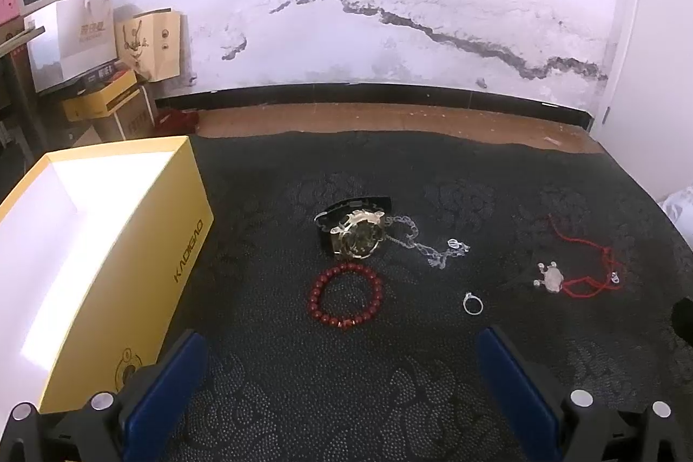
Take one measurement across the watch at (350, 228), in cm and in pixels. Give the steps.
Actual size ≈ 6.0 cm
Endpoints: (319, 229), (384, 227)
Size in the image = √((384 − 319)² + (229 − 227)²) = 65 px
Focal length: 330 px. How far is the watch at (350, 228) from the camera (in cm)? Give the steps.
Distance = focal length × actual size ÷ size in the image = 330 × 6.0 ÷ 65 = 30.5 cm
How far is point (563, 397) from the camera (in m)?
0.06
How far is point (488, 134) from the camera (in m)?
1.39
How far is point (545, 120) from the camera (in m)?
1.56
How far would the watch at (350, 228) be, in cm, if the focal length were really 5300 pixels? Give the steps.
Distance = focal length × actual size ÷ size in the image = 5300 × 6.0 ÷ 65 = 489.2 cm
